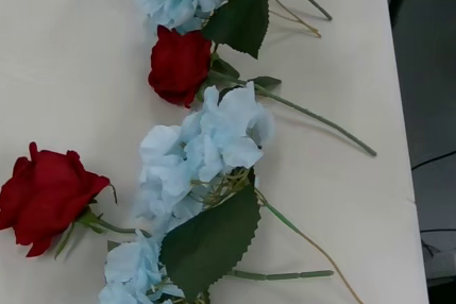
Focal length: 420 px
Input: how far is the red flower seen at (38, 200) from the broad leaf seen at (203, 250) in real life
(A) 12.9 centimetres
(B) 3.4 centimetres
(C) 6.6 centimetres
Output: (A)
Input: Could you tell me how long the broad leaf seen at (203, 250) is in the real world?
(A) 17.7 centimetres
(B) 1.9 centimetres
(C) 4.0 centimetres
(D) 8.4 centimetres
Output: (D)
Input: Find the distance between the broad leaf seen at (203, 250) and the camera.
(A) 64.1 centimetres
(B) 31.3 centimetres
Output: (B)
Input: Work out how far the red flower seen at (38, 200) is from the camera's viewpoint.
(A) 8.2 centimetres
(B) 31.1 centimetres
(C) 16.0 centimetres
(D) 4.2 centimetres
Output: (B)
